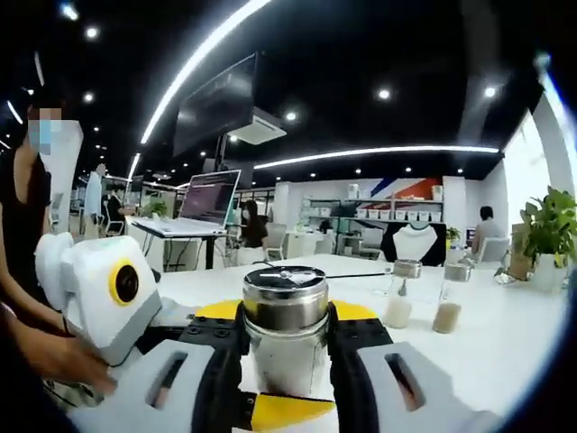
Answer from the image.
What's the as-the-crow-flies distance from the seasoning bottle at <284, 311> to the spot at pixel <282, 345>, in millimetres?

Just about 22 millimetres.

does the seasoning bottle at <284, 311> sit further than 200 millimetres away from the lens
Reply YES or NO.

NO

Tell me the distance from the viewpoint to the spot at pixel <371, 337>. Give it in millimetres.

63 millimetres or so.

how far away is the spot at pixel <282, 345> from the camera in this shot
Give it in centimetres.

The spot at pixel <282, 345> sits about 8.1 centimetres away.

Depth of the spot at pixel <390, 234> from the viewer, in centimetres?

The camera is 114.0 centimetres from the spot at pixel <390, 234>.

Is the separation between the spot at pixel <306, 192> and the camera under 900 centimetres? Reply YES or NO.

YES

